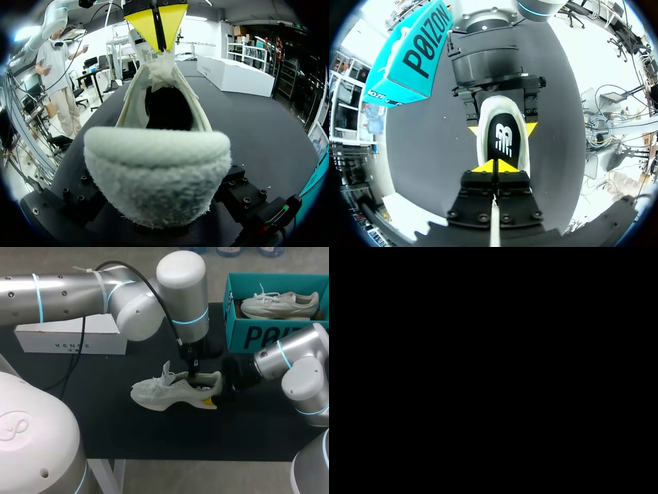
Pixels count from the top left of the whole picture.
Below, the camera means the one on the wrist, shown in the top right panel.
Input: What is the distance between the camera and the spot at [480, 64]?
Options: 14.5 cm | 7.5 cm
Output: 7.5 cm
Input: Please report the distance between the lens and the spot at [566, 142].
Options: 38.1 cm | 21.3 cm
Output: 21.3 cm
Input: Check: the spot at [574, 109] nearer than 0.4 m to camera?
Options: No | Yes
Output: Yes
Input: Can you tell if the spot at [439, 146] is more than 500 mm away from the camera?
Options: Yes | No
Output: No
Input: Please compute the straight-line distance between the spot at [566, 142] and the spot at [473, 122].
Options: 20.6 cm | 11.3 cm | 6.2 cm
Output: 20.6 cm
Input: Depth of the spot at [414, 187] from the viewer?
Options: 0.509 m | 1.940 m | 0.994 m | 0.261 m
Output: 0.261 m
